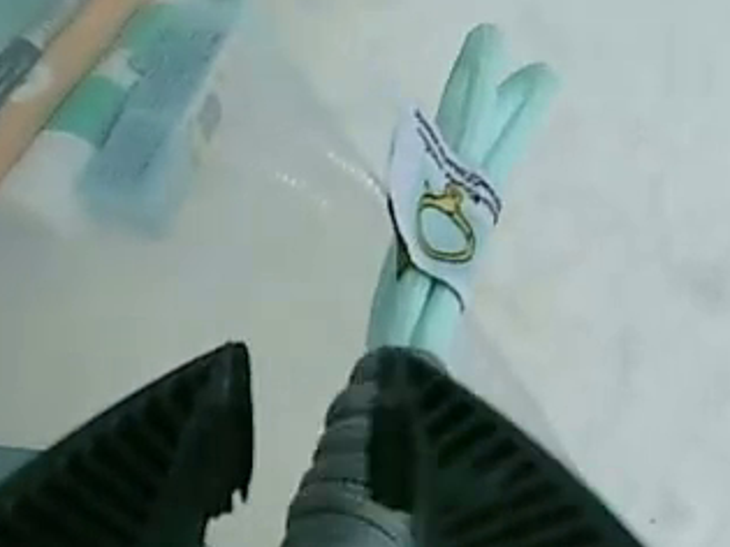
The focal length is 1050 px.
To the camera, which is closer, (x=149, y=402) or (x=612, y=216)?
(x=149, y=402)

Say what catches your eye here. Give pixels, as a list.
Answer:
- small white tag [441, 212]

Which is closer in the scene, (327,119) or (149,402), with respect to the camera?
(149,402)

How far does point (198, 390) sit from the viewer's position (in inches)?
4.94

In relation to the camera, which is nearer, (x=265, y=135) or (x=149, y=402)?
(x=149, y=402)

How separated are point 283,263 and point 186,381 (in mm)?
184

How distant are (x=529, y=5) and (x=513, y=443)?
0.23 m

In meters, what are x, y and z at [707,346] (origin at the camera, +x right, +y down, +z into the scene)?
(0.101, 0.021, 0.324)

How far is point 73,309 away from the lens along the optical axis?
11.97 inches

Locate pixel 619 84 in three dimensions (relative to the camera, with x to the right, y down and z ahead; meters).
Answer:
(0.076, -0.057, 0.321)

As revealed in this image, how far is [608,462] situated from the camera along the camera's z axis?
321mm

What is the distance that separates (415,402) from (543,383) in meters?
0.20

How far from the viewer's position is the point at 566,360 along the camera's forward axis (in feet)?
1.05

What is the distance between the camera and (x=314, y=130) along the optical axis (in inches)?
12.21

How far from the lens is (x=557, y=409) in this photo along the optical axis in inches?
12.56

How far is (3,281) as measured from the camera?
301 mm

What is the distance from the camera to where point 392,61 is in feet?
1.03

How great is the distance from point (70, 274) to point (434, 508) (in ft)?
0.72
